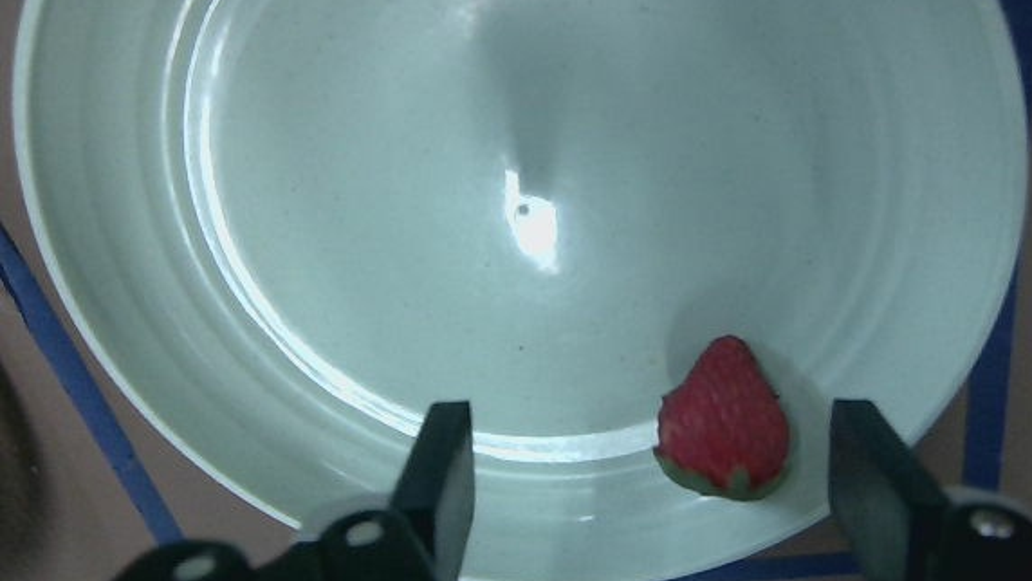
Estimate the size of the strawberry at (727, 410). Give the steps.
Actual size ≈ 3.6 cm
Edges: (713, 495), (739, 339)
Apparent size = √((739 − 713)² + (495 − 339)²) = 158 px
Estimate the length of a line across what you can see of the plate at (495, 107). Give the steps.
Actual size ≈ 19.4 cm
Edges: (26, 197), (1023, 197)
Apparent size = 1023 − 26 = 997 px
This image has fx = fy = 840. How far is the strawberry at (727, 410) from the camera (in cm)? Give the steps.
Distance = focal length × actual size / apparent size = 840 × 3.6 / 158 = 19.1 cm
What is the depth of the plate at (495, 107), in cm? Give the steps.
Distance = focal length × actual size / apparent size = 840 × 19.4 / 997 = 16.3 cm
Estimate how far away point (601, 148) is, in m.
0.178
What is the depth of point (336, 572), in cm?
9.8
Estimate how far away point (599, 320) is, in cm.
20.0
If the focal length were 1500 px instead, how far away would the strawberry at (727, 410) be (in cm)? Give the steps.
Distance = focal length × actual size / apparent size = 1500 × 3.6 / 158 = 34.2 cm
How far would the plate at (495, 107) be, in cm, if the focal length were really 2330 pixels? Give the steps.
Distance = focal length × actual size / apparent size = 2330 × 19.4 / 997 = 45.3 cm
